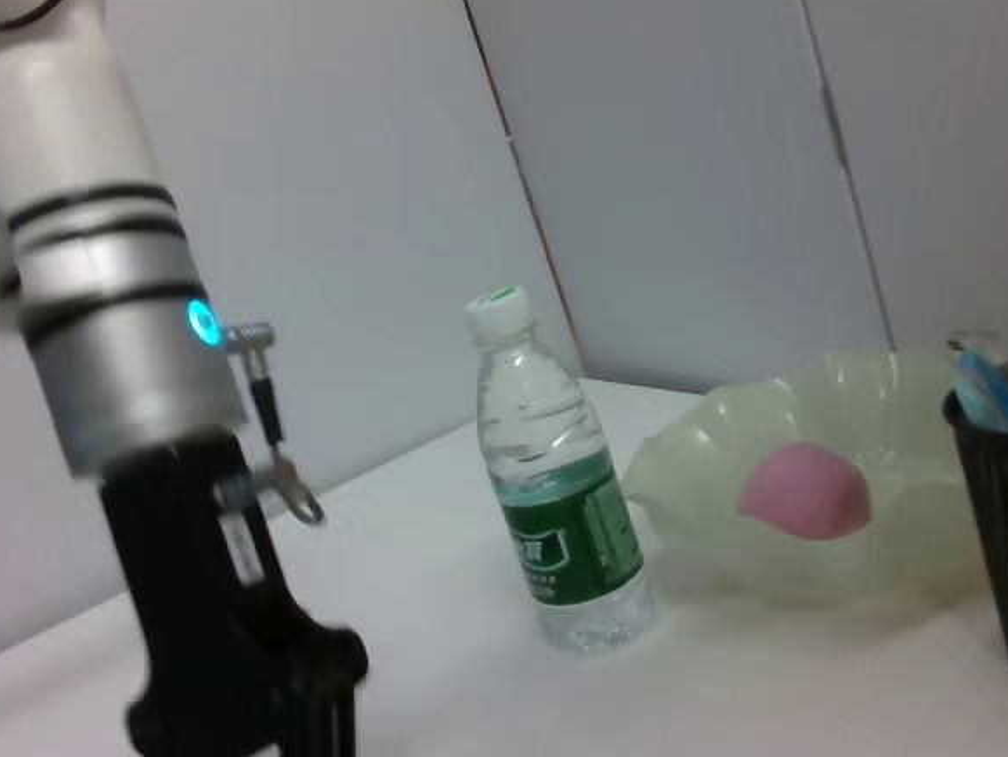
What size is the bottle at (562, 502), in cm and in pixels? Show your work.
Real size ≈ 17.9 cm
Edge pixels: (492, 292), (610, 645)
Size in the image = √((610 - 492)² + (645 - 292)²) = 372 px
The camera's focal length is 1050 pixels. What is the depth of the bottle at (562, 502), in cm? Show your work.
Depth = focal length × real size / size in the image = 1050 × 17.9 / 372 = 50.5 cm
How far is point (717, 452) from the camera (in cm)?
60.1
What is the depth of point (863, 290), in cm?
63.9
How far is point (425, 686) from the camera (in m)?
0.53
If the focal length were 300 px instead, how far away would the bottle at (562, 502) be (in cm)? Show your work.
Depth = focal length × real size / size in the image = 300 × 17.9 / 372 = 14.4 cm
